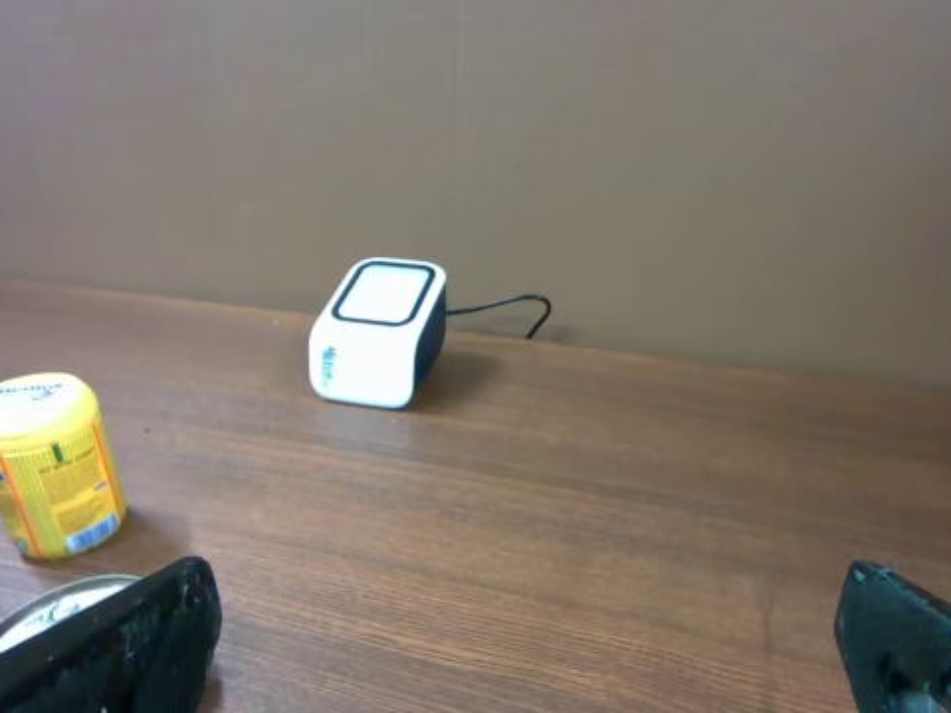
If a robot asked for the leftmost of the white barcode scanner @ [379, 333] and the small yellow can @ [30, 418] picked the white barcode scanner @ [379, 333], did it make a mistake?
Yes.

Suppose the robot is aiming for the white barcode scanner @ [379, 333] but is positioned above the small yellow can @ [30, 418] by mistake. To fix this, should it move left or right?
Right.

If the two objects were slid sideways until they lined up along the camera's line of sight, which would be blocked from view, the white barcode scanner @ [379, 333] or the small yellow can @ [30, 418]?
The white barcode scanner.

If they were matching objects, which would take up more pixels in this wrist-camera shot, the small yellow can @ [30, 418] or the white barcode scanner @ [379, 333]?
The small yellow can.

